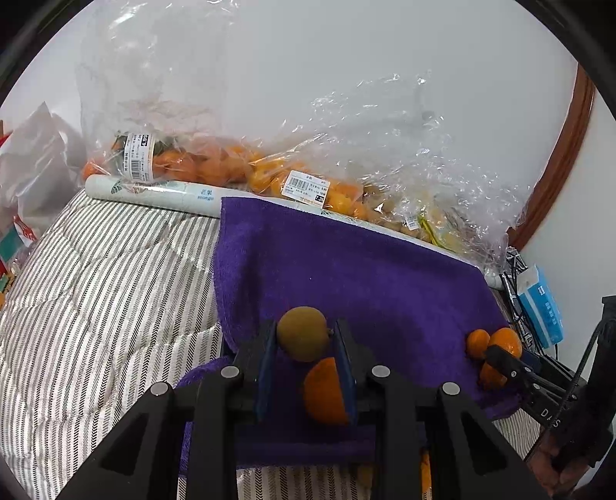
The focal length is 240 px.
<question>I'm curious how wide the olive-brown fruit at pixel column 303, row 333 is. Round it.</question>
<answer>1 inch</answer>
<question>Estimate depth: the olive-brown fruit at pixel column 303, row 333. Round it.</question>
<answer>4 inches</answer>
